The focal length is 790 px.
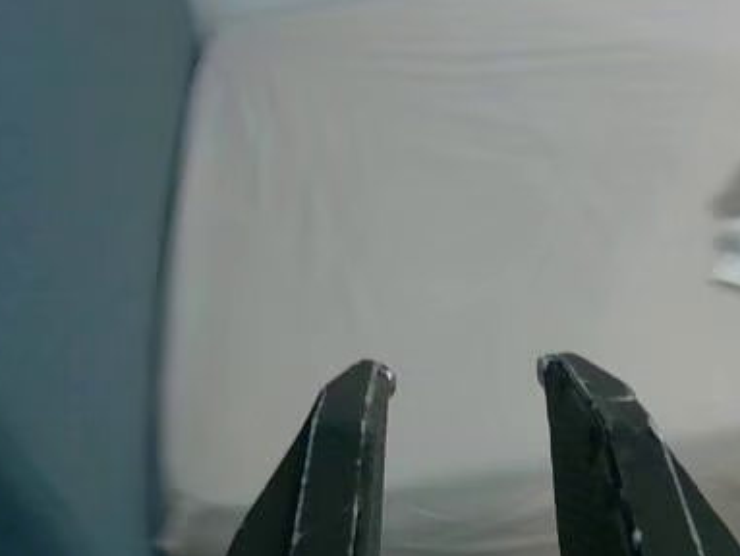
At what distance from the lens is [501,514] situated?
0.543 m

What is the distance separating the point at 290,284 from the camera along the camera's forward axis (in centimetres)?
71.8

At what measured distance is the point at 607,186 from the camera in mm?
766

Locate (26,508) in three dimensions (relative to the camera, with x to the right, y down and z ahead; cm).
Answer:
(-17.5, 11.8, 40.6)

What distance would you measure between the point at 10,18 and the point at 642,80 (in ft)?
2.214

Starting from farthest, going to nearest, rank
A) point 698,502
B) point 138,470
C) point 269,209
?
point 269,209, point 138,470, point 698,502

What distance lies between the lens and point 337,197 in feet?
2.657

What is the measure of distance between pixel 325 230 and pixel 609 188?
0.282 meters

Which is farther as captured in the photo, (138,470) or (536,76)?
(536,76)

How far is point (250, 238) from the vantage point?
775mm

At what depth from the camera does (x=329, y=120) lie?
0.912 meters

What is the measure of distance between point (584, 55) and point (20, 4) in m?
0.669

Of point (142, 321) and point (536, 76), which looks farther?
point (536, 76)

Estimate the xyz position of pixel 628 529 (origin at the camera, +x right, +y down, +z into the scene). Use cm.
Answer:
(2.4, 2.4, 7.2)

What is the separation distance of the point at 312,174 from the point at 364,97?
15.0 centimetres

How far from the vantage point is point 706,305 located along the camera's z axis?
24.43 inches

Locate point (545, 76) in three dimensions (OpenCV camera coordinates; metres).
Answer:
(0.206, -0.236, 0.918)

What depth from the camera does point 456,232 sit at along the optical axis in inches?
29.63

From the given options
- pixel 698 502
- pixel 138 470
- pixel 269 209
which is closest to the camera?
pixel 698 502

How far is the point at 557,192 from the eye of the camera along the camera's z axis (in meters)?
0.774

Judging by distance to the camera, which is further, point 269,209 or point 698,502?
point 269,209

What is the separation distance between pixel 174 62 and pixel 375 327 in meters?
0.457

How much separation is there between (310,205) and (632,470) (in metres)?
0.739
